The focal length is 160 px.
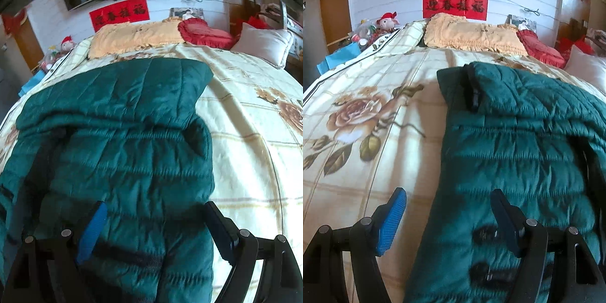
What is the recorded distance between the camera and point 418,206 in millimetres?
163

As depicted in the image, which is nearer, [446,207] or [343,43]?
[446,207]

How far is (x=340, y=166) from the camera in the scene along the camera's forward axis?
0.191 metres

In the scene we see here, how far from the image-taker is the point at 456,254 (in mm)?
110

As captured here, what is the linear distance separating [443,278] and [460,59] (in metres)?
0.543

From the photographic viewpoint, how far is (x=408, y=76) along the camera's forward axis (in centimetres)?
38.0

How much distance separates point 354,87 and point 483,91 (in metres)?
0.386

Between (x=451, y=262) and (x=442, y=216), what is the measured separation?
0.145 ft

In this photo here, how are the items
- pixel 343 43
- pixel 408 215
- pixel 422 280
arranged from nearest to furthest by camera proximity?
pixel 422 280
pixel 408 215
pixel 343 43

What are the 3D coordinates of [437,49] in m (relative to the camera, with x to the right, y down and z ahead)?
(-0.074, -0.488, 0.624)

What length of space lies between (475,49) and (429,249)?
976mm

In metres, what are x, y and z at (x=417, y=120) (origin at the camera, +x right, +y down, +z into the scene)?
(-0.064, -0.054, 0.256)

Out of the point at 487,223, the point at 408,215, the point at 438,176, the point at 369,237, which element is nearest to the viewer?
the point at 369,237

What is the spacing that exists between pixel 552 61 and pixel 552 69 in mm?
320

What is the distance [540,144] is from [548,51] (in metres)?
1.009

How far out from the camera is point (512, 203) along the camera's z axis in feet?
0.470

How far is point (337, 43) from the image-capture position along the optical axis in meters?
0.691

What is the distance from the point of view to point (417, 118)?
26.0cm

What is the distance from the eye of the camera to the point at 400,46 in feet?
2.250

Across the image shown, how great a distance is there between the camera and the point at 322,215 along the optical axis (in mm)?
137

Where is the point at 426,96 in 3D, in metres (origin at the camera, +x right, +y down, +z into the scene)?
(-0.058, -0.115, 0.307)

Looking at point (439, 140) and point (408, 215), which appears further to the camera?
point (439, 140)
